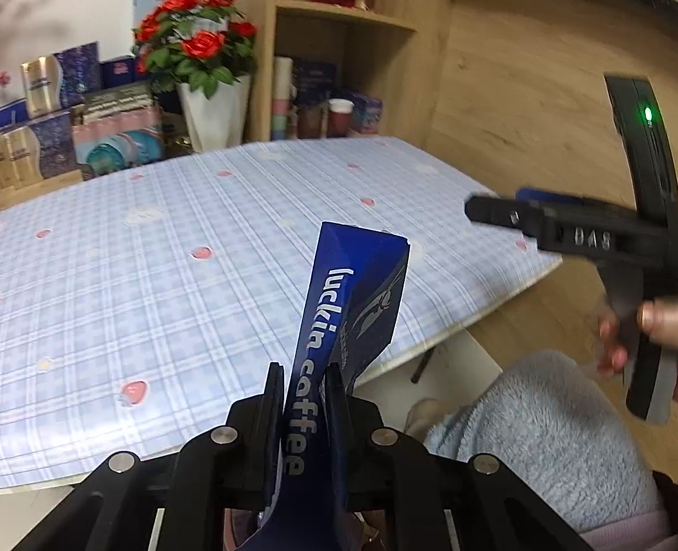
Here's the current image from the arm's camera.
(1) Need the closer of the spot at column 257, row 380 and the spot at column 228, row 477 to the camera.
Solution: spot at column 228, row 477
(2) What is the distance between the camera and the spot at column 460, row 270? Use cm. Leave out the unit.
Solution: 46.0
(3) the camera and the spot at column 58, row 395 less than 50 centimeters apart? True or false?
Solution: True
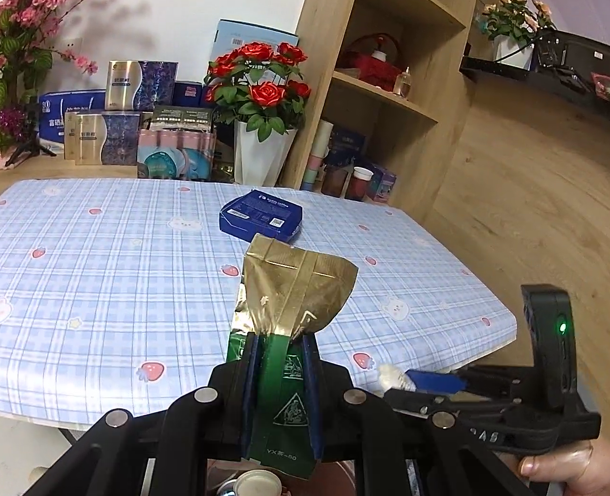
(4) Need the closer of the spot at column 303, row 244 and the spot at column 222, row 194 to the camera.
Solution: spot at column 303, row 244
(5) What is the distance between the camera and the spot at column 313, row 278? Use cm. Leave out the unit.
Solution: 12.9
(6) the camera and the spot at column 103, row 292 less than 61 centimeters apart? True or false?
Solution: True
